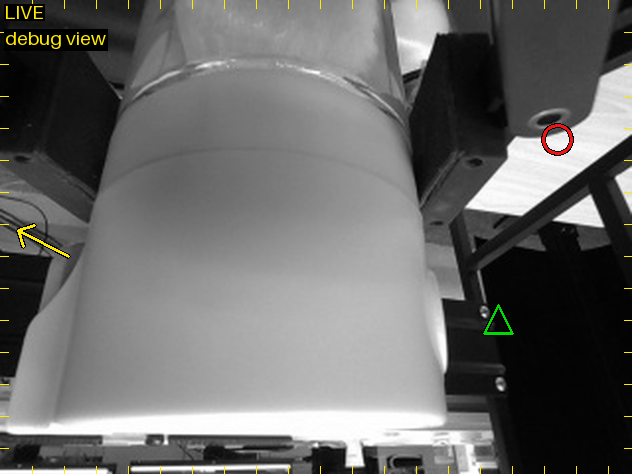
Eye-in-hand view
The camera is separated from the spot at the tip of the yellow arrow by 5 feet.
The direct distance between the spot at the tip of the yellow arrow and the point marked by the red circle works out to 6 feet.
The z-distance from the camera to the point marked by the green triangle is 4 feet.
